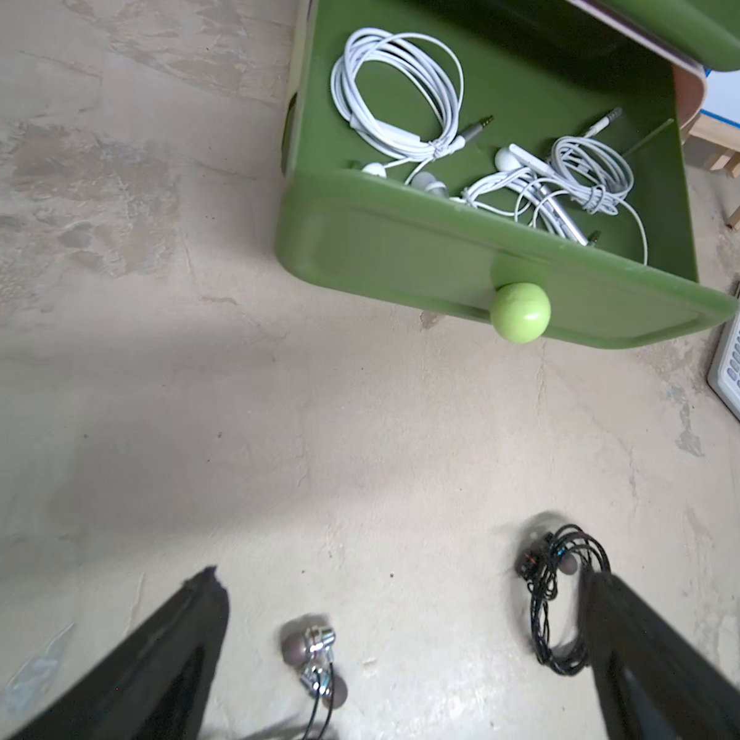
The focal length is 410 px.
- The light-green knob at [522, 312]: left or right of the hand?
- right
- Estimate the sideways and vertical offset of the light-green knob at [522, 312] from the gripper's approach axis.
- right: 1.7 in and up: 1.3 in
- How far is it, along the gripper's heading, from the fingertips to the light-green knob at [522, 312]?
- 3.4 in
